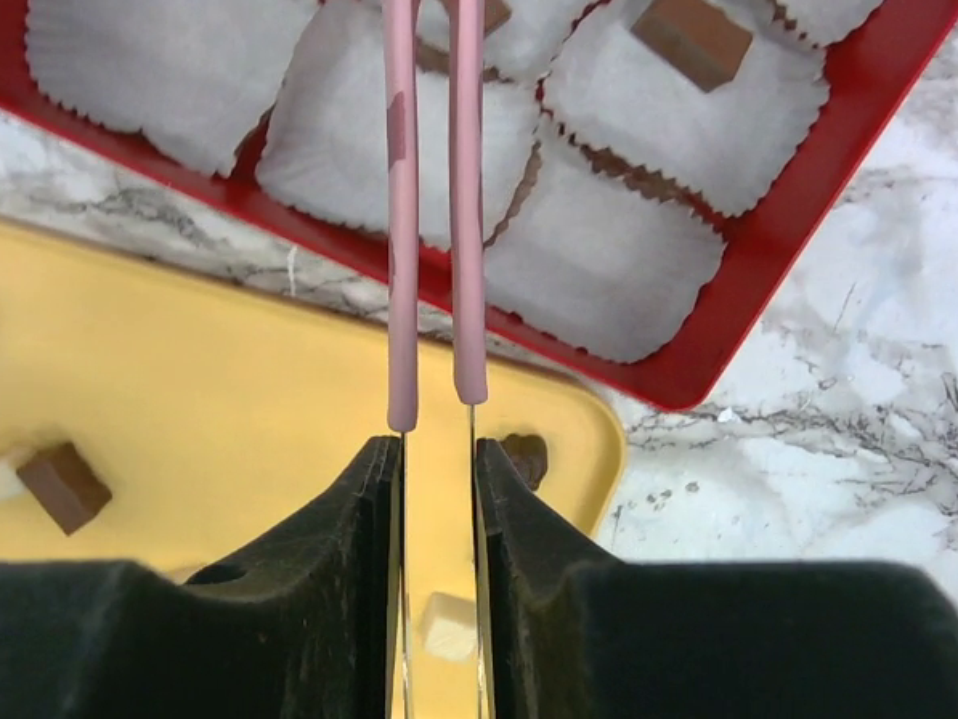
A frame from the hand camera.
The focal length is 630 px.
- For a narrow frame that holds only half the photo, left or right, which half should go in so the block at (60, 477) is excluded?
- right
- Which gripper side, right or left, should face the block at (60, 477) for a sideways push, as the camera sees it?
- left
